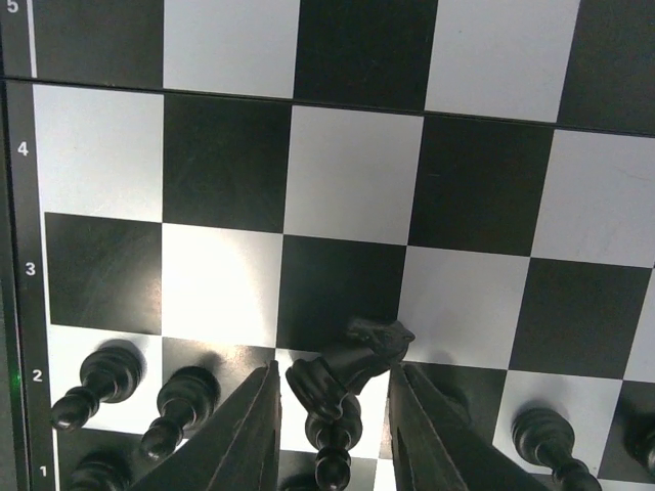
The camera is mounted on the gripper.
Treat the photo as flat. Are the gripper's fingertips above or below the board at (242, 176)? Below.
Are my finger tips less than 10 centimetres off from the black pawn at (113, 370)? Yes.
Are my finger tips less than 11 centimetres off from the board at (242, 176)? Yes.
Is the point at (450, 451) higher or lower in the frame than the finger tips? Lower.
